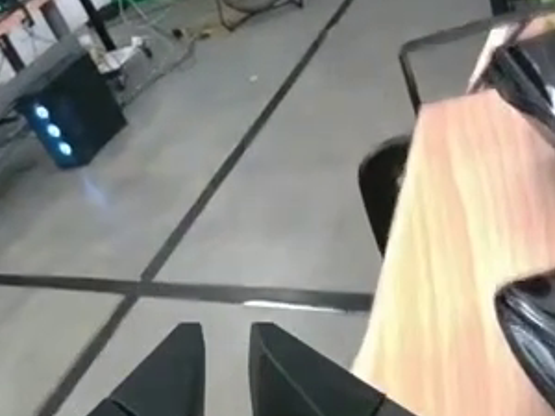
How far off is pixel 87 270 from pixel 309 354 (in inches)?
99.22

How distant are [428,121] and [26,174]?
381.1 cm

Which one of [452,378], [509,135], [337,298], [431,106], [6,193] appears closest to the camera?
[452,378]

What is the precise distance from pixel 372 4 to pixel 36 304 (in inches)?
98.43

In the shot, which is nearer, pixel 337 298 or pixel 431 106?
pixel 431 106

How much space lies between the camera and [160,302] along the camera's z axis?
6.843 feet

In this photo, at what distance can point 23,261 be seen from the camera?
9.065 ft

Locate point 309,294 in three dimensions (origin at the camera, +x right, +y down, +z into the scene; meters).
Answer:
(0.091, 0.265, 1.845)

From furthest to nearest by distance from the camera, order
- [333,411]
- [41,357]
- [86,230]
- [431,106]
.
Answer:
1. [86,230]
2. [41,357]
3. [431,106]
4. [333,411]

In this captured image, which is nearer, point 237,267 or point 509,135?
point 509,135

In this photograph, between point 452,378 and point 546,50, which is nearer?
point 452,378

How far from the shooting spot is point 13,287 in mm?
2585

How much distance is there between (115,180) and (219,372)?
169.2 centimetres

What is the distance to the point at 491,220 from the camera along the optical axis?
0.232m

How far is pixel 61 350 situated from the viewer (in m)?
2.066

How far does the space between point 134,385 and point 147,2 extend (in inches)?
205.96

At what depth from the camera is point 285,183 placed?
2.431 m

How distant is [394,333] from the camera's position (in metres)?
0.202

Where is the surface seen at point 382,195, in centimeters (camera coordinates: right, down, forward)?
(8.6, -1.0, 53.8)

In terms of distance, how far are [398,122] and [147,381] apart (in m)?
2.495

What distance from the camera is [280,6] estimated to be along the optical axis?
4336 millimetres

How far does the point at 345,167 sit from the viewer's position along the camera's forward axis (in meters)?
2.372

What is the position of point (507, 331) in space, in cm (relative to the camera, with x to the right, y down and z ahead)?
(5.7, 3.2, 16.1)
